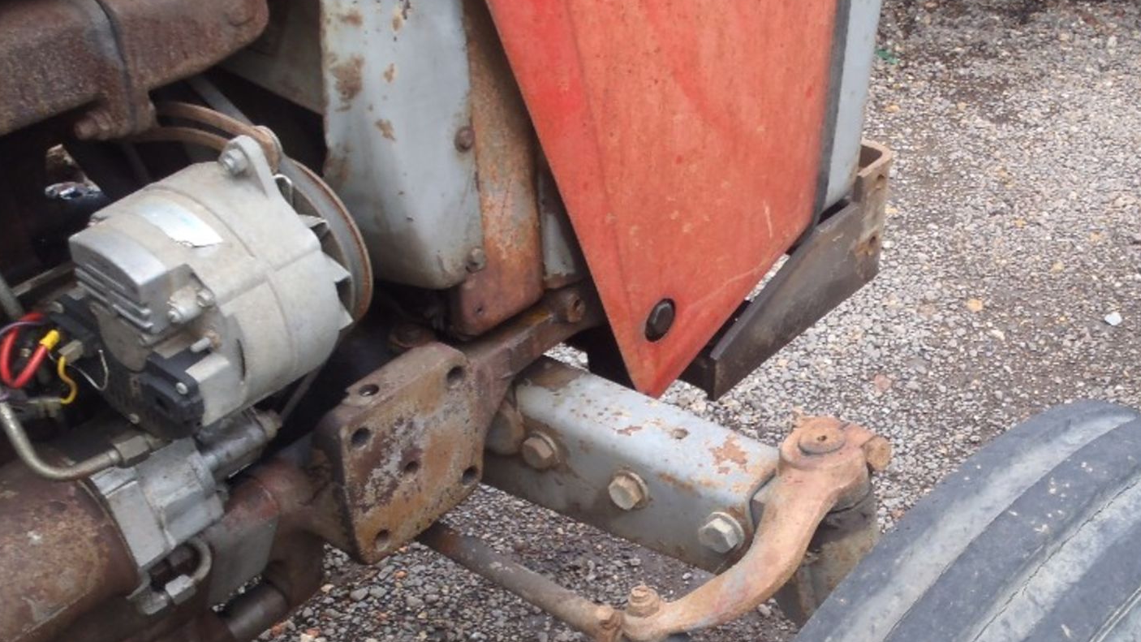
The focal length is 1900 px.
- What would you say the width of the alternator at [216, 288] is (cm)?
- Approx. 15 cm.
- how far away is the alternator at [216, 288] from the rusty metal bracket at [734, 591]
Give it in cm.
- Approx. 41 cm.
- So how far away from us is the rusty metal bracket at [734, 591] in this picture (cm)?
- Approx. 134 cm.
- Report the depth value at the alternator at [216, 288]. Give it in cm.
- Approx. 119 cm.
